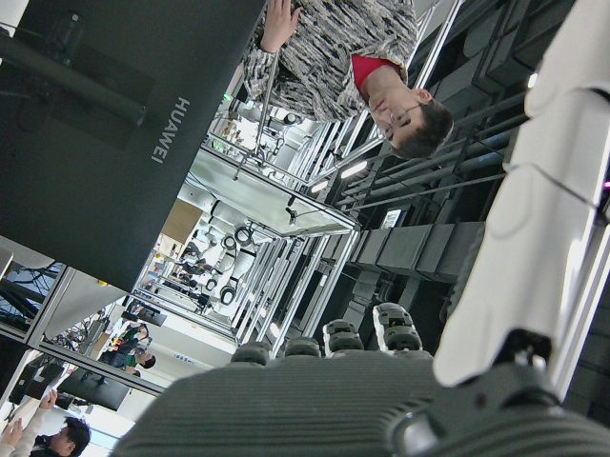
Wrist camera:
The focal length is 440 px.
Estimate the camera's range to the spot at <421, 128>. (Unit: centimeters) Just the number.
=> 123.3
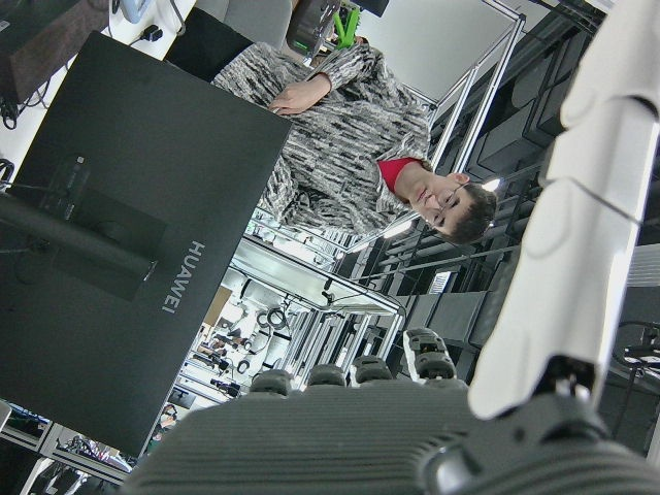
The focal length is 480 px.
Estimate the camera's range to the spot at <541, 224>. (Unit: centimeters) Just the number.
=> 9.8
